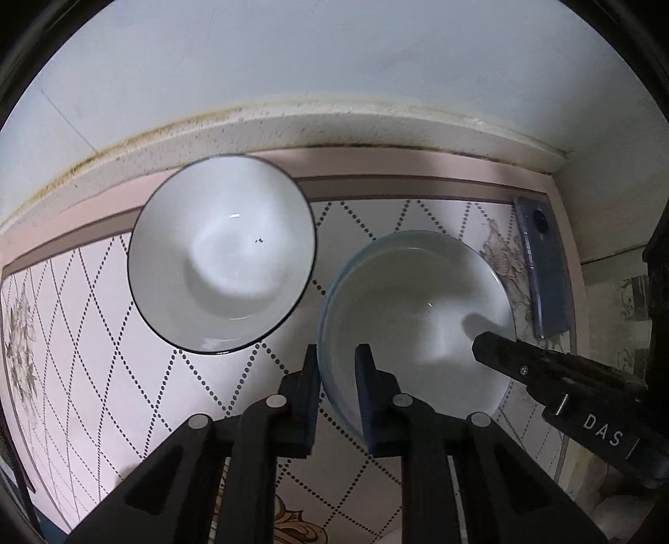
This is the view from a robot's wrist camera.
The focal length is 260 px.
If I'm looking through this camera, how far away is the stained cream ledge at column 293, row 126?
The camera is 19.5 cm from the stained cream ledge at column 293, row 126.
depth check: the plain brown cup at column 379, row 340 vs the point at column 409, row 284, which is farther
No plain brown cup in view, so I can't say.
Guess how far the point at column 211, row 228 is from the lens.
18.4 cm or so.
